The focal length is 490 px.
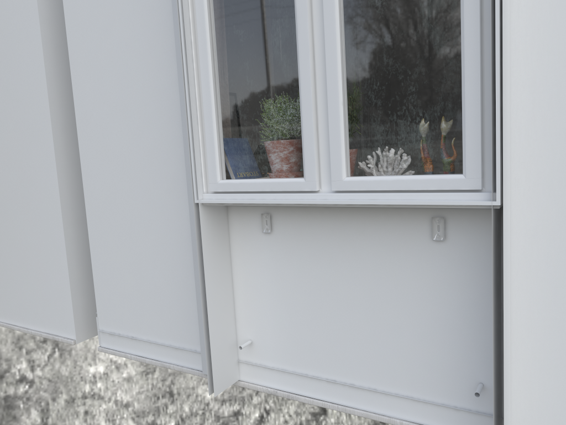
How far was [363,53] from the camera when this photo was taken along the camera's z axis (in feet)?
5.00

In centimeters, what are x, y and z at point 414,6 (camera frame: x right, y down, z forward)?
(38, -59, 142)

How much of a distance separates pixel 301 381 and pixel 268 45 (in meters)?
1.28

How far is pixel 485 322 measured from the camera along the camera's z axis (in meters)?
1.55

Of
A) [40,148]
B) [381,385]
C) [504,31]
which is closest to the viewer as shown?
[504,31]

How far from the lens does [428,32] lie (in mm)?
1414

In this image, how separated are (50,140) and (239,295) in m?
1.38

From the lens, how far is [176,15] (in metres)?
2.00

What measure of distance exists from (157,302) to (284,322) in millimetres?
704

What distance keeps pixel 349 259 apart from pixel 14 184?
210 centimetres

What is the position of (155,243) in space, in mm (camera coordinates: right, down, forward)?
(-596, 153, 2283)

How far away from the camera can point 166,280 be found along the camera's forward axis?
7.46 ft

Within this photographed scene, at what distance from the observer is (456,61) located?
139 centimetres

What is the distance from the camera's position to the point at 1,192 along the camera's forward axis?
9.51 ft

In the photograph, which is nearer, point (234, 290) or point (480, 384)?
point (480, 384)

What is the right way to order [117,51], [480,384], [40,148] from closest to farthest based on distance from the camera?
[480,384]
[117,51]
[40,148]

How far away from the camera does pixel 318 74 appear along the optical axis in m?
1.61

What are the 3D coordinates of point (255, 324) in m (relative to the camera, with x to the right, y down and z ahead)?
(-0.11, 0.47, 2.04)

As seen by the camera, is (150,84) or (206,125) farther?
(150,84)

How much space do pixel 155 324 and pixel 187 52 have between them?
4.21 ft

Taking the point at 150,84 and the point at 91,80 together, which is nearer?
the point at 150,84

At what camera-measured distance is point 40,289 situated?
2827 millimetres

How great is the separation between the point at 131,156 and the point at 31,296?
4.06 ft
